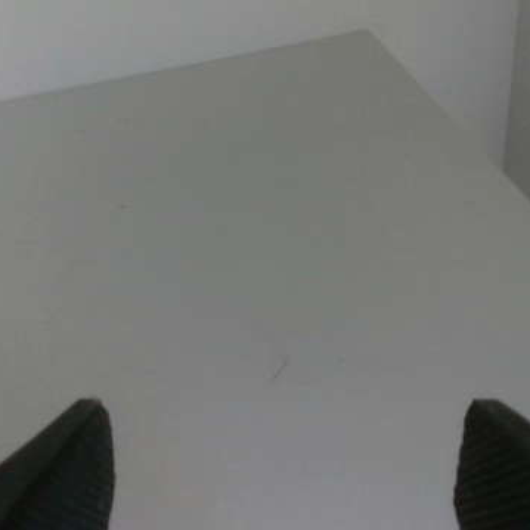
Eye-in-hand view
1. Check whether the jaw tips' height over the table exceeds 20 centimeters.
No
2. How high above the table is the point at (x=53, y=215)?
0.0 centimeters
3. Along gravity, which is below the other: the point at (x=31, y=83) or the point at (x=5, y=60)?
The point at (x=31, y=83)
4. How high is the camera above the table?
21.5 centimeters
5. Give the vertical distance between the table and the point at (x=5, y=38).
6.0 centimeters
